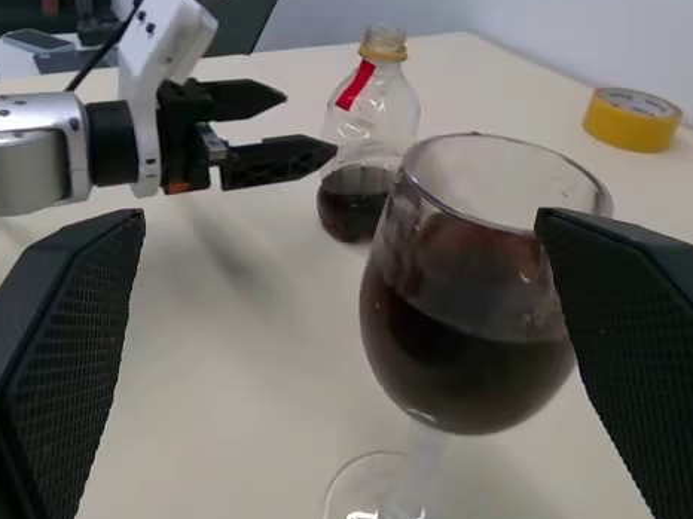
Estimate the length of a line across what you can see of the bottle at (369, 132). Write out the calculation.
True size ≈ 14.2 cm
Edges: (347, 241), (390, 29)
Apparent size = √((390 - 347)² + (241 - 29)²) = 216 px
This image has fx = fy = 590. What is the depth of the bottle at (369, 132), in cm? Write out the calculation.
Distance from the camera = focal length × true size / apparent size = 590 × 14.2 / 216 = 38.8 cm
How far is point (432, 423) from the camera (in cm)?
18.4
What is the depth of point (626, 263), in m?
0.078
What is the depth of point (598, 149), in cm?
57.7
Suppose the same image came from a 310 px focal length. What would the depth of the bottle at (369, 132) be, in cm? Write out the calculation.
Distance from the camera = focal length × true size / apparent size = 310 × 14.2 / 216 = 20.4 cm
